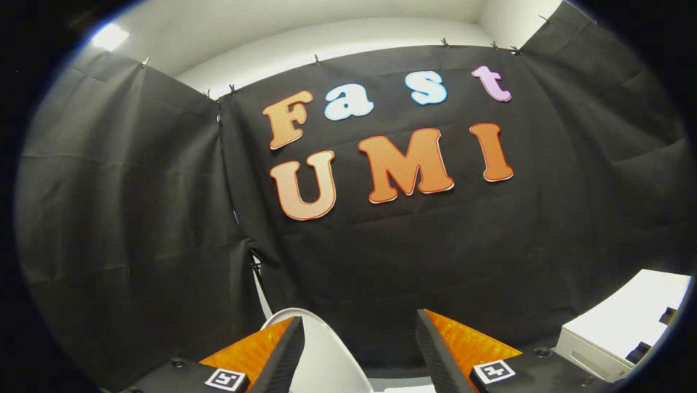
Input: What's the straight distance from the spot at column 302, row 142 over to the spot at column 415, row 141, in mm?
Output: Roughly 564mm in a straight line.
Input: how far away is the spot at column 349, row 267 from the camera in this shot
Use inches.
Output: The camera is 42.8in from the spot at column 349, row 267.
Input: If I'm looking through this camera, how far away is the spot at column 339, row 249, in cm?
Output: Depth: 110.3cm.
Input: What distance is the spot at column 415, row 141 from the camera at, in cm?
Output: About 104.7cm from the camera.
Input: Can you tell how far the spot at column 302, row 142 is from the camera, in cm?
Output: About 118.6cm.
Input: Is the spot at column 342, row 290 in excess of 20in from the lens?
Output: yep
